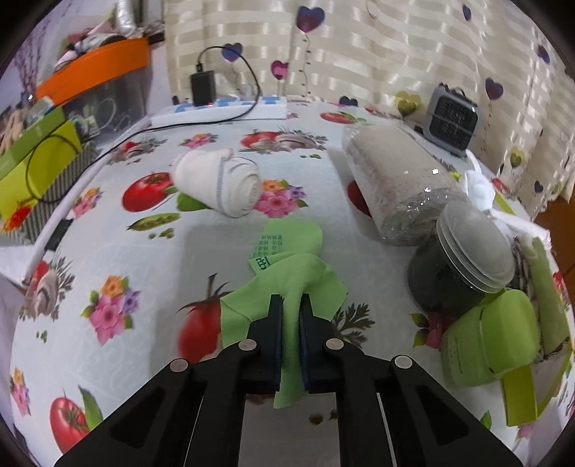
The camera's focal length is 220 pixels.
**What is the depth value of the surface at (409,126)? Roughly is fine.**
Approx. 41 cm

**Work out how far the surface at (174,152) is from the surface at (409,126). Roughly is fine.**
Approx. 49 cm

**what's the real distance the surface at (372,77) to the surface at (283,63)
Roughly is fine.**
Approx. 20 cm

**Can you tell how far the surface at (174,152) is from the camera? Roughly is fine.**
Approx. 25 cm

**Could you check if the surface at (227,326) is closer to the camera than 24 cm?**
Yes

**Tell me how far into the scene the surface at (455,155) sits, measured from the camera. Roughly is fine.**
Approx. 35 cm

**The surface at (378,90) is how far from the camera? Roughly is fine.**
Approx. 39 cm

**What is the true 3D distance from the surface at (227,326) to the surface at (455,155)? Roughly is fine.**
Approx. 52 cm

